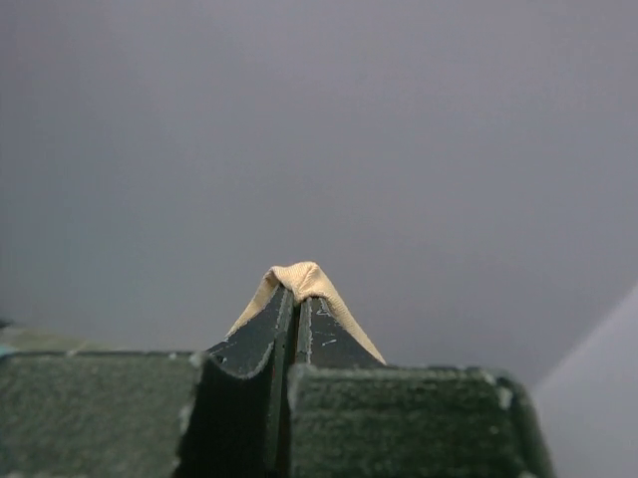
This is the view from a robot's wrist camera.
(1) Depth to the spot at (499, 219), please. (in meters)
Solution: 0.701 m.
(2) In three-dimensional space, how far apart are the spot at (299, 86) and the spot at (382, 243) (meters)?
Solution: 0.309 m.
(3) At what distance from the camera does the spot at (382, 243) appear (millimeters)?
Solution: 715 mm.
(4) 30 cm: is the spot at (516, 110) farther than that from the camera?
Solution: Yes.
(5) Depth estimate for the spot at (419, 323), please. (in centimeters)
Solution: 81.9 cm.
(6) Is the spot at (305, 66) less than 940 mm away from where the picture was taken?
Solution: Yes.
